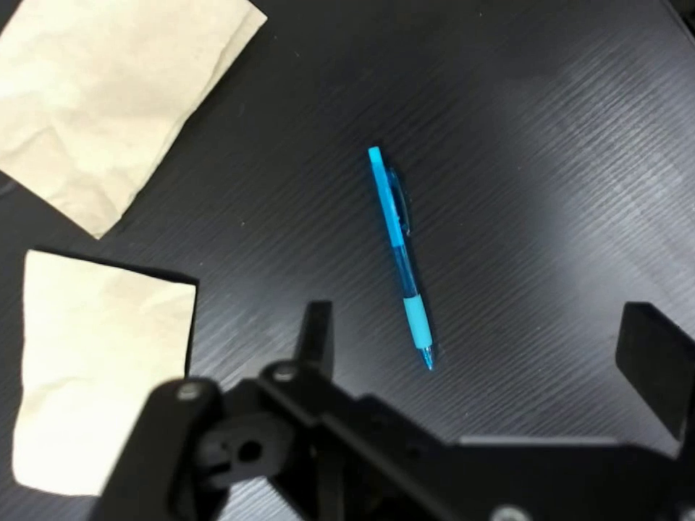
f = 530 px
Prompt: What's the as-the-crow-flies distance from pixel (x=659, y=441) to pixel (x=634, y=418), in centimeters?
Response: about 2.3 cm

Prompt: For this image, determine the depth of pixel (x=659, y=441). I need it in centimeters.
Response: about 32.3 cm

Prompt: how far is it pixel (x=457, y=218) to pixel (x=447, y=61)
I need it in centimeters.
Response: about 8.6 cm

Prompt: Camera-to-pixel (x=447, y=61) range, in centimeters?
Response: about 28.6 cm

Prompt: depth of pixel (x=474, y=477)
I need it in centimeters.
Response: about 7.5 cm

